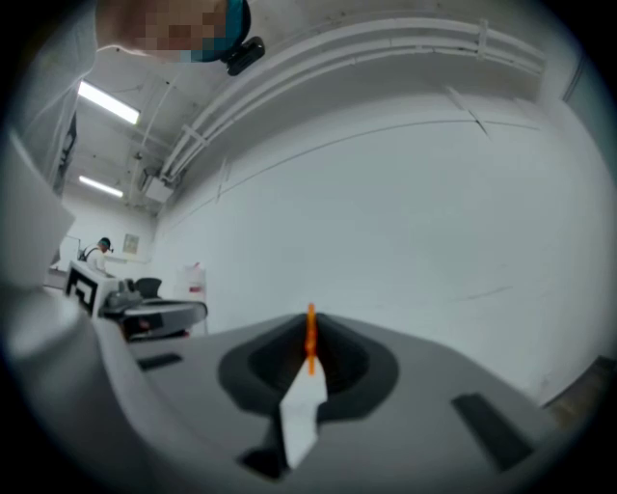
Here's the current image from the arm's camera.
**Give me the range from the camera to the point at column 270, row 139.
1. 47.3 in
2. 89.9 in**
1. 47.3 in

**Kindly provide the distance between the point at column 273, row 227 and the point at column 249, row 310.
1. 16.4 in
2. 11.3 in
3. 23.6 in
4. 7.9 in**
3. 23.6 in

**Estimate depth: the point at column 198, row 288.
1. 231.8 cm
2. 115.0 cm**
2. 115.0 cm

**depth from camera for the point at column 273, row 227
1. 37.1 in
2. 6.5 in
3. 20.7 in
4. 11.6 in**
1. 37.1 in

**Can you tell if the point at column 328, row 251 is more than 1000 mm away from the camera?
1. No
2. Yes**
1. No

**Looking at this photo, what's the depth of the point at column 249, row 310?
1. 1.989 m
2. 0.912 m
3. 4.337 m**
2. 0.912 m

